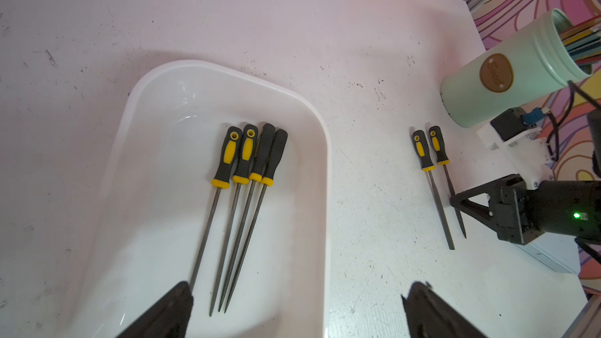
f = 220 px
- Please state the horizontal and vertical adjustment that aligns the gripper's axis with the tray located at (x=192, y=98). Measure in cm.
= left by 10.2; up by 4.9
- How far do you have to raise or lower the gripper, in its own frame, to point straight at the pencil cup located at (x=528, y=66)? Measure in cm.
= up by 6.8
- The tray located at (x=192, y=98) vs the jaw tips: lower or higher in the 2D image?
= higher
